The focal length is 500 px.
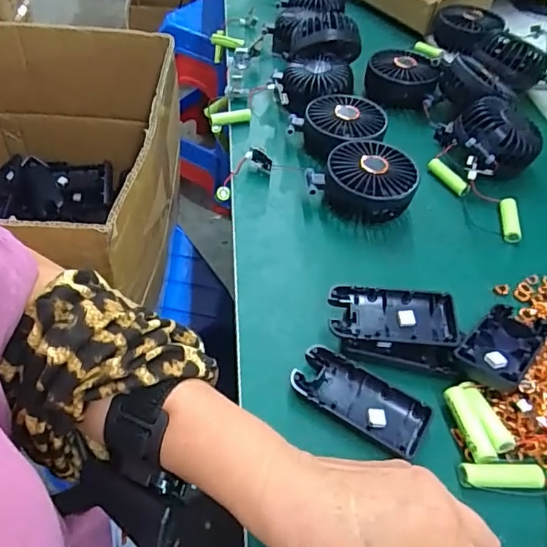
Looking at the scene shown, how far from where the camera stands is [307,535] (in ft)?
0.78

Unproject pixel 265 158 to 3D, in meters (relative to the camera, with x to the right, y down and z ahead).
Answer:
(-0.010, -0.122, 0.523)

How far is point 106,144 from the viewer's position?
68.2 cm

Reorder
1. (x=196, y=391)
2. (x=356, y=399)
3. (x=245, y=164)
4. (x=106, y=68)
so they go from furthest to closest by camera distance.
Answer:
(x=106, y=68)
(x=245, y=164)
(x=356, y=399)
(x=196, y=391)

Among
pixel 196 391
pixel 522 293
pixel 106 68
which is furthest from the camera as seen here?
pixel 106 68

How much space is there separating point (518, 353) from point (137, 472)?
0.953ft

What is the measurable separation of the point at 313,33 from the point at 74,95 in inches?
12.35

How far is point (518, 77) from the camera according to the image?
25.56 inches

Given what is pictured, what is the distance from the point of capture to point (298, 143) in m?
0.57

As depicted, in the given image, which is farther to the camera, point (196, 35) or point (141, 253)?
point (196, 35)

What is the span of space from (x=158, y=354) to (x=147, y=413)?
0.108ft

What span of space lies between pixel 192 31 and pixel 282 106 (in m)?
0.77

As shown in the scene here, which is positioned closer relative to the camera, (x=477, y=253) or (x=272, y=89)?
(x=477, y=253)

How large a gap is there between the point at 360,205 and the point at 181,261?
0.33 meters

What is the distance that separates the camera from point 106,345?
0.891 feet

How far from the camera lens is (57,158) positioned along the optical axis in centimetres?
70.4

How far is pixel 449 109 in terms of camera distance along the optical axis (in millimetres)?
620

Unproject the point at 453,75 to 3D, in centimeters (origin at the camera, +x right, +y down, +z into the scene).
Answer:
(21.2, -23.6, 61.0)

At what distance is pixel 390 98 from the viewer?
0.63 metres

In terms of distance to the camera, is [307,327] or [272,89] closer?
[307,327]

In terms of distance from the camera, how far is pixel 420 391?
391 mm

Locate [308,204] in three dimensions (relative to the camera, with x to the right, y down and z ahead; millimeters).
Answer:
(34, -71, 511)

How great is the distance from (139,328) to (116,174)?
0.48 m
